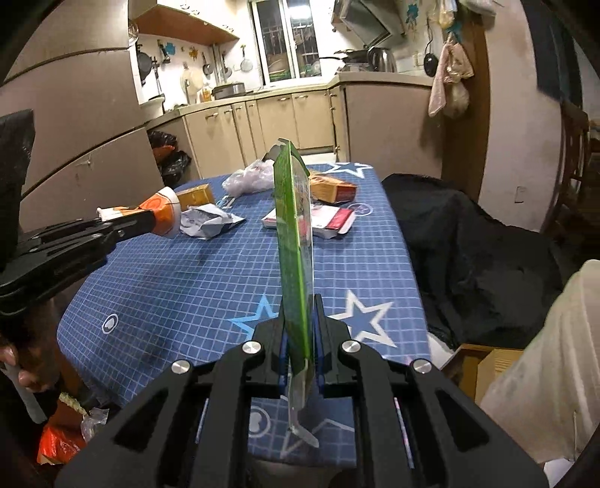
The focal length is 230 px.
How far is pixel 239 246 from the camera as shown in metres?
0.33

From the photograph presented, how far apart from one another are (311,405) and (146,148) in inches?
35.47

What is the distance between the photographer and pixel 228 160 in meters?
1.51

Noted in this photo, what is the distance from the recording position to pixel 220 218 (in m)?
0.34

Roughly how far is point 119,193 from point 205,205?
465mm

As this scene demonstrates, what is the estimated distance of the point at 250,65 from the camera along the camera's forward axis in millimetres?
2140

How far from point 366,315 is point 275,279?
11.1 centimetres

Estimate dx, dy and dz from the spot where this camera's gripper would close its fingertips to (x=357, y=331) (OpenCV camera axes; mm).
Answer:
(50, 40, 68)

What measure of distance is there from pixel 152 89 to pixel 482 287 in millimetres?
2297

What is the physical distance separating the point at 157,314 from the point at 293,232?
24.5cm

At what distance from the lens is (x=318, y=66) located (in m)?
2.26

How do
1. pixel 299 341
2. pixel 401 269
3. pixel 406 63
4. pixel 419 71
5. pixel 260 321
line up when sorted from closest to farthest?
pixel 299 341
pixel 260 321
pixel 401 269
pixel 419 71
pixel 406 63

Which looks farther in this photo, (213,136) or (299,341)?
(213,136)

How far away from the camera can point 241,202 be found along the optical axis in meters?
0.44

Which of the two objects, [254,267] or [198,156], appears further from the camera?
[198,156]

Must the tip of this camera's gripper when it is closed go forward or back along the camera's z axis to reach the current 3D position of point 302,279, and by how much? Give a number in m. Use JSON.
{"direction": "back", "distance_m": 0.034}

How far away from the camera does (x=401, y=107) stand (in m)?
0.85

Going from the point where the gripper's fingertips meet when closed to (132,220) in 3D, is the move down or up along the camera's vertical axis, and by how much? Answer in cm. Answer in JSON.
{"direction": "up", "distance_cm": 5.8}

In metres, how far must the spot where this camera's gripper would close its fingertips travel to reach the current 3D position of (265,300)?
0.12

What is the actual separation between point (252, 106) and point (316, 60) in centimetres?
117.1

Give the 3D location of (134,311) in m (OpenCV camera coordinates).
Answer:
(-0.231, 0.088, 0.245)

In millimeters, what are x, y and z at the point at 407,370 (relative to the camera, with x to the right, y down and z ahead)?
(36, 42, 66)

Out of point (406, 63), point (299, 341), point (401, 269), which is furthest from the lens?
point (406, 63)

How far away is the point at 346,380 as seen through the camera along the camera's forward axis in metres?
0.07

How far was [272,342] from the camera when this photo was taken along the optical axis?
8.4cm

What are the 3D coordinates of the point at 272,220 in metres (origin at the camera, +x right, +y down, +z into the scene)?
(-0.044, -0.039, 0.337)

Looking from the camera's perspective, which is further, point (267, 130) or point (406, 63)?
point (267, 130)
